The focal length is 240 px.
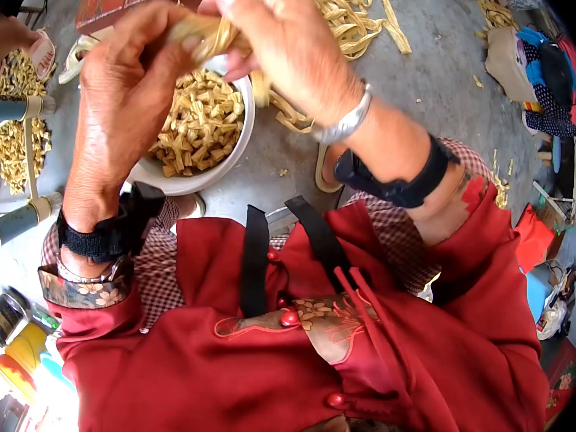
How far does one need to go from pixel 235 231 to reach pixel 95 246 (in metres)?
0.194

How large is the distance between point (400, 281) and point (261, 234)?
0.670 ft

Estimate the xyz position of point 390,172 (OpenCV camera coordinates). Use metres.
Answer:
(0.072, -0.030, 0.150)

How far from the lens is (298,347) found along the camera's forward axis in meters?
0.163

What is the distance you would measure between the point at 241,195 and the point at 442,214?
1.699ft

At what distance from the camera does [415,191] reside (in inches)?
6.09

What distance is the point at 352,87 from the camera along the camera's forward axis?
12.2 centimetres

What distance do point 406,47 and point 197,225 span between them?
0.761 m

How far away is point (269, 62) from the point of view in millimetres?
109

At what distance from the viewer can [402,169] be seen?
14.4 cm

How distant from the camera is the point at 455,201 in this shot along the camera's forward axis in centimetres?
14.8

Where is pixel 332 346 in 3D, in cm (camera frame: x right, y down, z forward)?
(3.1, 8.4, 13.4)

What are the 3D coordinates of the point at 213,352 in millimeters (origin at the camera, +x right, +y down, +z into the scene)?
(-64, 124, 177)

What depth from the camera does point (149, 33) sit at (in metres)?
0.080

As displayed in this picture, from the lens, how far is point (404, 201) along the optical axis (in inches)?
6.58

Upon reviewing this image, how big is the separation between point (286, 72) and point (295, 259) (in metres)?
0.205

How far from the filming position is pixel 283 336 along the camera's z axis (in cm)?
15.8
